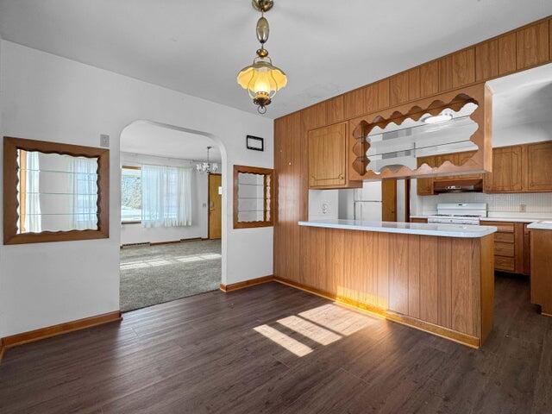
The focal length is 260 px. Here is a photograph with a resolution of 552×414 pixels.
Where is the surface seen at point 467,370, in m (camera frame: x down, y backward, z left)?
(1.18, -1.90, -1.38)

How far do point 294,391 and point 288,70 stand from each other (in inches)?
111

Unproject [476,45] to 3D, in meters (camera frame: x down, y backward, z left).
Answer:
(-1.40, -2.28, -1.74)

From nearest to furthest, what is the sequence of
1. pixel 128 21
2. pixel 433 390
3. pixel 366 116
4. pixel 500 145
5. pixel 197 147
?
pixel 433 390 < pixel 128 21 < pixel 366 116 < pixel 500 145 < pixel 197 147

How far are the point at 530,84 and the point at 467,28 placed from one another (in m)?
1.21

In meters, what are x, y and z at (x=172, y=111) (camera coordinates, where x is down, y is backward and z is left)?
(-1.16, -3.20, 1.26)

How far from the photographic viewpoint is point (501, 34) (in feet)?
7.05

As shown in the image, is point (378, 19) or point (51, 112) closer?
point (378, 19)

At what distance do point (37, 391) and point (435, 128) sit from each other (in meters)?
4.20

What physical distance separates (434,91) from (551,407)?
2512 millimetres

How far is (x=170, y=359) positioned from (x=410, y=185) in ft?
18.6

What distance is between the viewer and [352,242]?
3170 mm

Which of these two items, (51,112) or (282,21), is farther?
(51,112)

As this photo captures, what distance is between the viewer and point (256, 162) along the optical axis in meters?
4.07

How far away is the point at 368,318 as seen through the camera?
2.79 meters

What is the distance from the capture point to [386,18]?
1.99 meters

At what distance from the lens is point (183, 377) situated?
6.01 feet

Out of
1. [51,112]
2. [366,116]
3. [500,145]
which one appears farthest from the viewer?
[500,145]

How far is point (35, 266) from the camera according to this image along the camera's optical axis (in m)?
2.36

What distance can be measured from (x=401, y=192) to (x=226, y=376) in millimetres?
5515

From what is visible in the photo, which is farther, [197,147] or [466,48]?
[197,147]

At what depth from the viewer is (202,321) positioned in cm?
273

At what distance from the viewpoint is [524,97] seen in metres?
3.45
